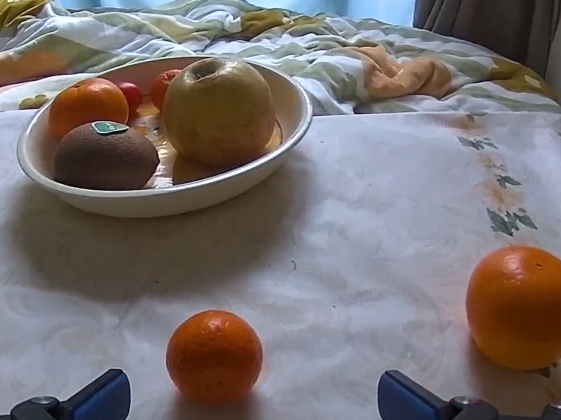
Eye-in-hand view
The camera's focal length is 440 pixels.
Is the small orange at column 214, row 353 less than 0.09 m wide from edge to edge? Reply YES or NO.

YES

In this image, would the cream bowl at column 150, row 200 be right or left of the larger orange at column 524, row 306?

Left

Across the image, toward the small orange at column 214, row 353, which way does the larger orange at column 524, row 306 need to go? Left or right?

Left

